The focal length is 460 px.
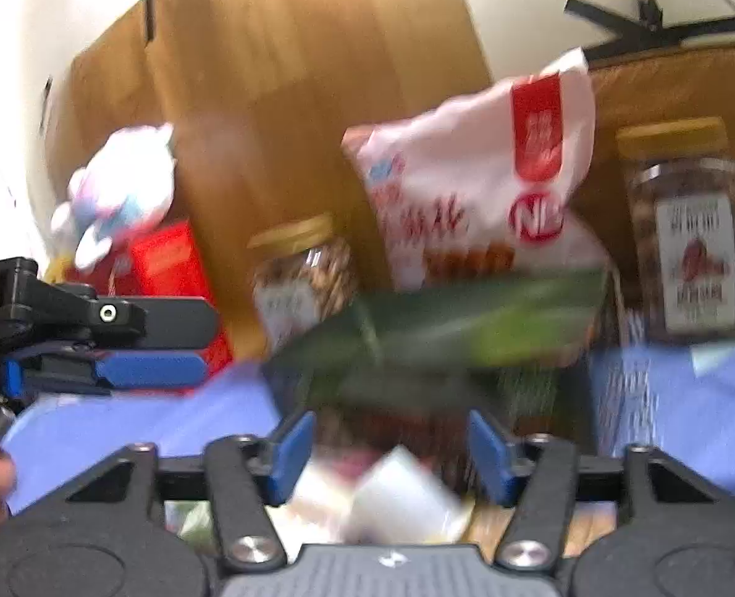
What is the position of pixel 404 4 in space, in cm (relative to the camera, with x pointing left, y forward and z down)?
(-3.2, 37.4, -28.3)

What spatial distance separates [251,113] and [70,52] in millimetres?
444

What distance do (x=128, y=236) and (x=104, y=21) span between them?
38.2 centimetres

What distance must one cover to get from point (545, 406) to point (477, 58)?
0.33 m

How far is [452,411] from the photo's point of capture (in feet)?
0.67

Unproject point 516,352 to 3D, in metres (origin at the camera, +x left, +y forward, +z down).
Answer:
(-0.063, 0.188, 0.023)

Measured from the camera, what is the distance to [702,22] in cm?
26.8

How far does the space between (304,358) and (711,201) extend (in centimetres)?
28.7

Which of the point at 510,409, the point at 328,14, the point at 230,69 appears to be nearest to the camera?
the point at 510,409

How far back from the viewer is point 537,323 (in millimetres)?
212

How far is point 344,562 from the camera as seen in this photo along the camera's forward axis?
1.89 inches

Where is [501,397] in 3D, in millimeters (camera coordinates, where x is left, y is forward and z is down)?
(-57, 188, 42)

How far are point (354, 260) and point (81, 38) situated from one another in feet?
2.00

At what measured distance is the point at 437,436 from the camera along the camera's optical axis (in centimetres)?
21.5

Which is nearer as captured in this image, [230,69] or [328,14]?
[328,14]

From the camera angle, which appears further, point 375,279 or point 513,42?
point 375,279

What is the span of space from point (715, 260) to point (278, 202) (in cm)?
43.9

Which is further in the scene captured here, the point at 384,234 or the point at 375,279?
the point at 375,279

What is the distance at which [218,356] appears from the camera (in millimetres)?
560

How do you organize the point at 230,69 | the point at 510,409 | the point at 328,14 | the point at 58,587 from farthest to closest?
the point at 230,69 → the point at 328,14 → the point at 510,409 → the point at 58,587

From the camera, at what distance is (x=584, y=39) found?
12.90 inches

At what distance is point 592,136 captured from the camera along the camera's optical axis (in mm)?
303

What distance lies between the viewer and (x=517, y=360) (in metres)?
0.18
